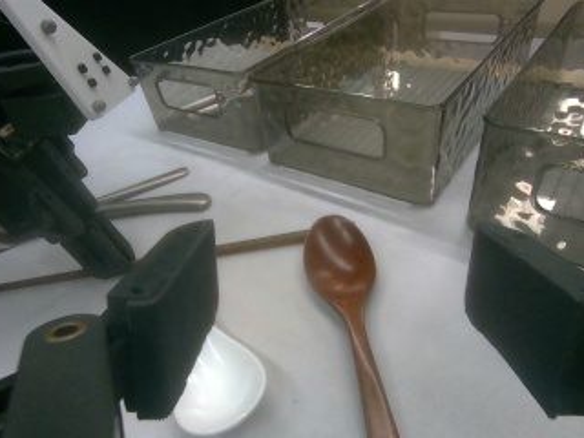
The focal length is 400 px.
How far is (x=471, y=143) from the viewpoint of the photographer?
0.309 metres

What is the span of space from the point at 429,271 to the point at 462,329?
0.042m

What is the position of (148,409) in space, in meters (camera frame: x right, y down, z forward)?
(-0.025, 0.034, 0.070)

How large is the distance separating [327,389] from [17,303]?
21.2 centimetres

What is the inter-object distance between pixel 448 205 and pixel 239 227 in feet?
0.490

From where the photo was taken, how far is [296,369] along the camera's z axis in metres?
0.198

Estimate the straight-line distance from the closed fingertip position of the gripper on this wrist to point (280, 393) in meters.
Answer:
0.111

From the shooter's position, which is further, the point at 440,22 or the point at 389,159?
the point at 440,22

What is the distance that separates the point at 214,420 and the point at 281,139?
0.693ft

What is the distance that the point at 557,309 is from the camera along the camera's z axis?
6.9 cm

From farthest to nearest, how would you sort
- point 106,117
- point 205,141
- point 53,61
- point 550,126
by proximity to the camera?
point 106,117 > point 205,141 > point 550,126 > point 53,61

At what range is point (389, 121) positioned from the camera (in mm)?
248

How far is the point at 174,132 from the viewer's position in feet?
1.392

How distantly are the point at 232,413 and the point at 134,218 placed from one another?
188 millimetres

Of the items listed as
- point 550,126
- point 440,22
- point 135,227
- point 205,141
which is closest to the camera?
point 135,227

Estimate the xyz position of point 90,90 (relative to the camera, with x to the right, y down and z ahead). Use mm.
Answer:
(-93, -60, 186)

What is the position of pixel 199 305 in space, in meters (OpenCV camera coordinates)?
(-0.019, 0.018, 0.085)

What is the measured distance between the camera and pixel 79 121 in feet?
0.634

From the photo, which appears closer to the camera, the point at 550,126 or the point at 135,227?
the point at 135,227

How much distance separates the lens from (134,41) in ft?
2.044

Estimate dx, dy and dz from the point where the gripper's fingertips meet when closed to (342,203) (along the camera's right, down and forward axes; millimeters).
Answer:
(25, -18, 183)

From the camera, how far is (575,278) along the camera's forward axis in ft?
0.234

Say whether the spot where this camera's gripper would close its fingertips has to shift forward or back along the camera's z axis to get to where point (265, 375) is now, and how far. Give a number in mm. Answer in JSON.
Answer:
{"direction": "forward", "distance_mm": 77}

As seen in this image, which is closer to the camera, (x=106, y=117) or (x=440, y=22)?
(x=440, y=22)

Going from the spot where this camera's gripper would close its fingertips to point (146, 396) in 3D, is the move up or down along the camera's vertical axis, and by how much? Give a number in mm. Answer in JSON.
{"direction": "down", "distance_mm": 24}

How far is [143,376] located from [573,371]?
0.247ft

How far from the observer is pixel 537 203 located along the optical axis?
0.208 m
